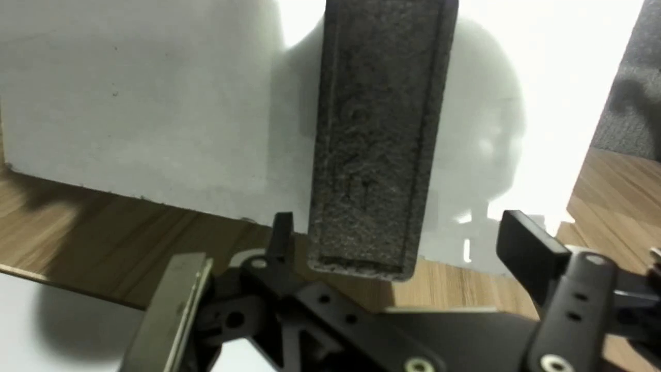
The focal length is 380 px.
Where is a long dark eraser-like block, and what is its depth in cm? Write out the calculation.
Position in the image: (386, 35)
Edges: (317, 127), (435, 141)
Size in pixels = sqrt((435 - 317)**2 + (141 - 127)**2) = 119 px
Actual size ~ 4.9 cm
Distance from the camera = focal length * actual size / size in pixels = 380 * 4.9 / 119 = 15.6 cm
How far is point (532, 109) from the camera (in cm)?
16.7
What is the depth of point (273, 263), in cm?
11.4
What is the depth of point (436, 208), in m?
0.183
